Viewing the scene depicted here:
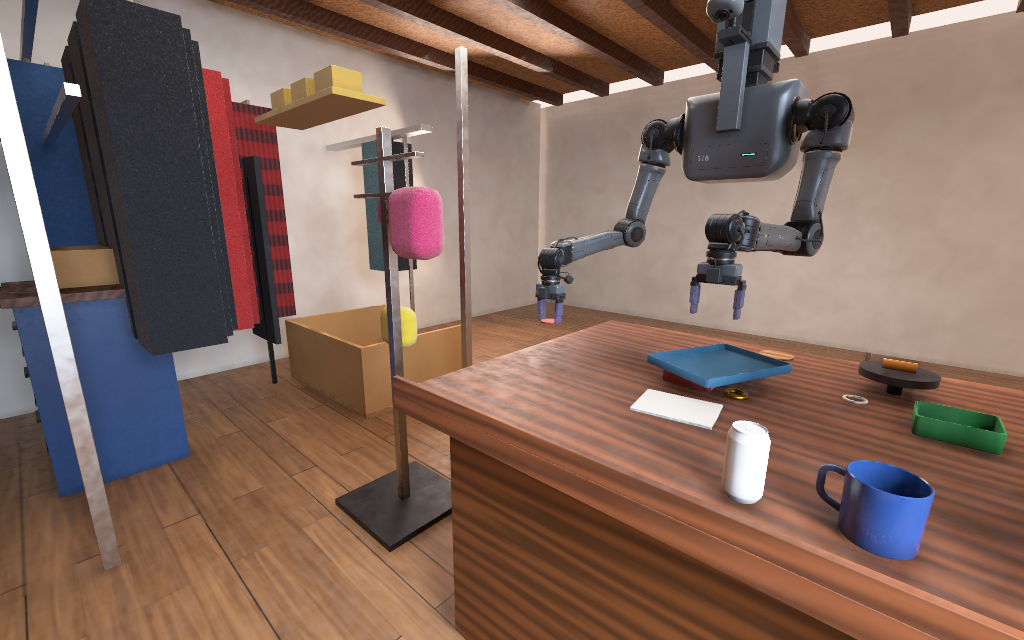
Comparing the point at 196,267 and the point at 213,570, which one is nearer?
the point at 213,570

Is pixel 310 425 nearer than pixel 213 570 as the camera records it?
No

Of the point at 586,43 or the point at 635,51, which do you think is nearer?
the point at 586,43

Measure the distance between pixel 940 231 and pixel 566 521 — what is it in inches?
189.13

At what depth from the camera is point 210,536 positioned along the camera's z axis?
178.7cm

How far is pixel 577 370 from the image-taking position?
4.269ft

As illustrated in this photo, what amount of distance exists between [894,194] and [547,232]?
3986 mm

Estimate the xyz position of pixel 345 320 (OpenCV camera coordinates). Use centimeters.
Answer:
(-146.0, 0.4, 384.0)

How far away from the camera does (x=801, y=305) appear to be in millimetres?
4622

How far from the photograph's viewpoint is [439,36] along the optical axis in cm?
389.8

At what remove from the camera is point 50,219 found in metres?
2.411

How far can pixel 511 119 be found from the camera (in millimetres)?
5785

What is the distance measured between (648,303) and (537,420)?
511.5 centimetres

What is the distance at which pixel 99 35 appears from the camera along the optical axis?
1581 mm

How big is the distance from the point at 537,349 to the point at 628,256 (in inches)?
184.08

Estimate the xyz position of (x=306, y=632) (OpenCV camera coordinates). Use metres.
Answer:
(-0.645, 0.981, 1.375)

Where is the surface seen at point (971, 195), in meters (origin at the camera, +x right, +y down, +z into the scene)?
(3.860, -1.046, 3.679)

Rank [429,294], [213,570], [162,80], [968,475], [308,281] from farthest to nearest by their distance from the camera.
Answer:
[429,294], [308,281], [162,80], [213,570], [968,475]

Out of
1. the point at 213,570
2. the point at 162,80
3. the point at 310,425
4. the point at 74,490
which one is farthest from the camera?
the point at 310,425

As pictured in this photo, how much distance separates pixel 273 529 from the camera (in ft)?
6.000

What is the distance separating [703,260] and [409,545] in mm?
4672

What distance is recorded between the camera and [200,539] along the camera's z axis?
1.770 m

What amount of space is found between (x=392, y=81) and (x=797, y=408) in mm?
4710
